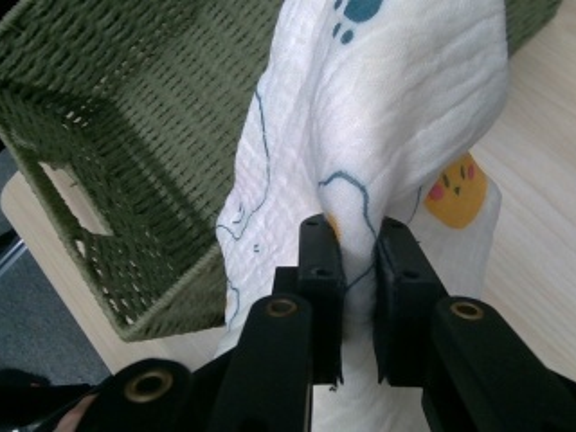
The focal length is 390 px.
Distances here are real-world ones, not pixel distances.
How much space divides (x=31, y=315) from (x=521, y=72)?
4.440ft

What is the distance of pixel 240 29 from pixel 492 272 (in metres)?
0.316

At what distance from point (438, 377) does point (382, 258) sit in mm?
27

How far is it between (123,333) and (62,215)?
98 mm

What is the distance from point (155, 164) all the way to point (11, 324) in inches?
44.60

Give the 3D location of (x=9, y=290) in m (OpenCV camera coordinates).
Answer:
(-0.838, 0.226, 1.220)

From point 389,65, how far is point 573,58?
0.994 ft

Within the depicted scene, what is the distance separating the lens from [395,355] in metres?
0.077

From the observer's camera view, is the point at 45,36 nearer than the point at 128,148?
Yes

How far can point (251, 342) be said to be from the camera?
6.3 cm

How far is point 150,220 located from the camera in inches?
14.77

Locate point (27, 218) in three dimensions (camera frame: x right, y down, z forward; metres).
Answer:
(-0.277, 0.003, 0.430)

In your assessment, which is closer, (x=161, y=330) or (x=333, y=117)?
(x=333, y=117)

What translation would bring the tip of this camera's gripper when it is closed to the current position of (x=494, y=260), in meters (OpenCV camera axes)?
(0.140, 0.025, 0.173)

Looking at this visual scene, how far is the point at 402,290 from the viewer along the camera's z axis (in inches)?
2.92

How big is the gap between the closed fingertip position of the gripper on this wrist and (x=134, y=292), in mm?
214

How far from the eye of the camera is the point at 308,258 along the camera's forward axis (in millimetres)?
84

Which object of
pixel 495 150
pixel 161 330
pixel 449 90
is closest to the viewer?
pixel 449 90

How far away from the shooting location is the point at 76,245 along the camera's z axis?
266 mm

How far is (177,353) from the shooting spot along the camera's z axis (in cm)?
35.0

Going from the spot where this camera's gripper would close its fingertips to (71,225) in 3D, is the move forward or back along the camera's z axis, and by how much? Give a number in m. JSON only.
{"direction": "forward", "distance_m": 0.161}

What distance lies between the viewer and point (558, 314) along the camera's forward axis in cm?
26.6

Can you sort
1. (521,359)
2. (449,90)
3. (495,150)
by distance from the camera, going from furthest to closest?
(495,150)
(449,90)
(521,359)

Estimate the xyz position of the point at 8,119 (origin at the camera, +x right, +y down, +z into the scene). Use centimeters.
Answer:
(-21.5, -7.4, 31.2)

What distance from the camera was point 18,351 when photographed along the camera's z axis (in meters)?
1.181

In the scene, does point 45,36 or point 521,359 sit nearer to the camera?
point 521,359

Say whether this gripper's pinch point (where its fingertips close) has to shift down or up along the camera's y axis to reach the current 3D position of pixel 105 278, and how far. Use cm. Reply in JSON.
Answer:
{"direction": "down", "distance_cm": 3.3}
